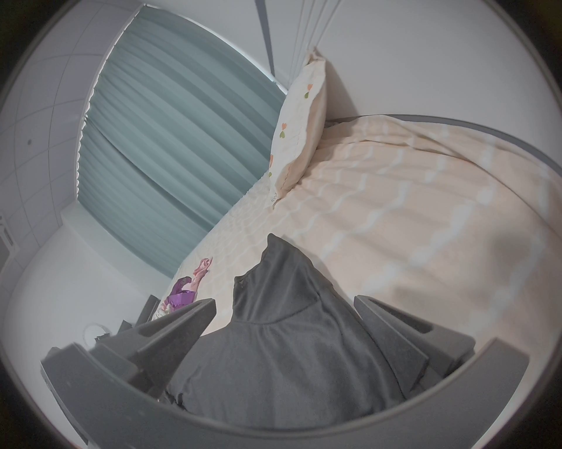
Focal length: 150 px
Query: How far is the spot at (278,238) from me, looking through this camera?
a. 49.3 cm
b. 92.1 cm
c. 26.4 cm
d. 14.1 cm
Result: c. 26.4 cm
Query: How far back from the lens is the spot at (148,216)?
a. 296.2 cm
b. 157.8 cm
Result: b. 157.8 cm
Query: How far does the spot at (186,286) lie from the point of view of this shot?
a. 29.8 cm
b. 54.3 cm
Result: b. 54.3 cm
Query: how far away is the spot at (250,165) from the camera in this shot
a. 136.7 cm
b. 63.1 cm
Result: a. 136.7 cm
